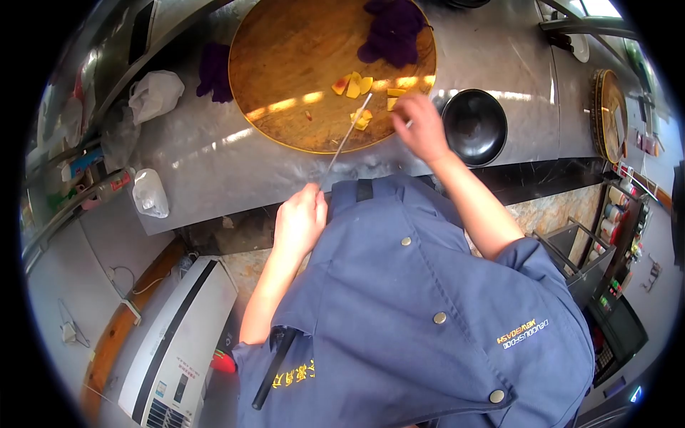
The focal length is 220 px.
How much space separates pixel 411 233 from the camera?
0.268 m

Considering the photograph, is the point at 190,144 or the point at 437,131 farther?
the point at 190,144

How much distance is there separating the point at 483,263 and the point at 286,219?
0.938ft

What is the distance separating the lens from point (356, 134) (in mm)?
452

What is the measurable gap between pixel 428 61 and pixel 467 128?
0.220 metres

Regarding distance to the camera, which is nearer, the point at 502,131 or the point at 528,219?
the point at 502,131

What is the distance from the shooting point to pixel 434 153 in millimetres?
359

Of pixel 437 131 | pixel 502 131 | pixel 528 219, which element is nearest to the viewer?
pixel 437 131

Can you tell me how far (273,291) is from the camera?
330 mm

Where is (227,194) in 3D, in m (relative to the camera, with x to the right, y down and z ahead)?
(-0.400, -0.071, 0.596)

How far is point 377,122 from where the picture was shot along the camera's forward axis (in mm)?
447

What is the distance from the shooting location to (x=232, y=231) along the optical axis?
1.642m

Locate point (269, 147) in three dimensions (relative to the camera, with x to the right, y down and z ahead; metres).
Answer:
(-0.233, -0.186, 0.534)

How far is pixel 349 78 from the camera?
39.8 cm

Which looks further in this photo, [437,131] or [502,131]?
[502,131]

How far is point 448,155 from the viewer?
0.367 m

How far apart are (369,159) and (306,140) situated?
0.183m

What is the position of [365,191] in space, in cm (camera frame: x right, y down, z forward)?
(1.9, -5.0, 43.2)

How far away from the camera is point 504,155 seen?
1.816 feet

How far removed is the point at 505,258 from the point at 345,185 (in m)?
0.359

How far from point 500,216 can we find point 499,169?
56.26 inches

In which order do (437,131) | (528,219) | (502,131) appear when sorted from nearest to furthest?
(437,131)
(502,131)
(528,219)

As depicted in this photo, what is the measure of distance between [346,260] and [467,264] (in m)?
0.157
